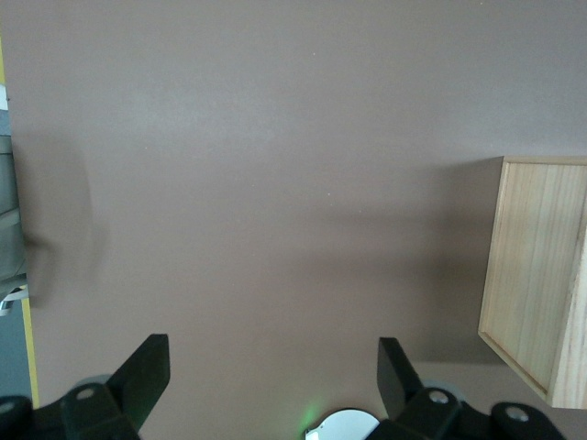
[request] What's the camera depth reading for the box at [537, 274]? Use centimeters. Reply in plain English.
[reply] About 53.4 cm.
[request] How distant is the point at [71, 299] from the box at [537, 274]? Use centimeters. Reply in plain English.
[reply] ~83.6 cm
[request] Depth reading at the point at [257, 311]? Use centimeters. Reply in plain English.
[reply] Roughly 70.0 cm from the viewpoint.
[request] Determine whether the point at [216, 50] is located at a distance greater than 40 cm from the camera. Yes or no?
[reply] Yes.
[request] Compute the depth of the point at [221, 426] in camera coordinates. Use centimeters. Reply in plain English.
[reply] Around 75.2 cm.
[request] What's the camera depth reading for the point at [211, 310]? Use centimeters. Reply in plain English.
[reply] Roughly 70.2 cm.
[request] how far is the point at [282, 301] from the point at [216, 50] in real life
Use centimeters. Reply in plain English.
[reply] Approximately 47.1 cm.
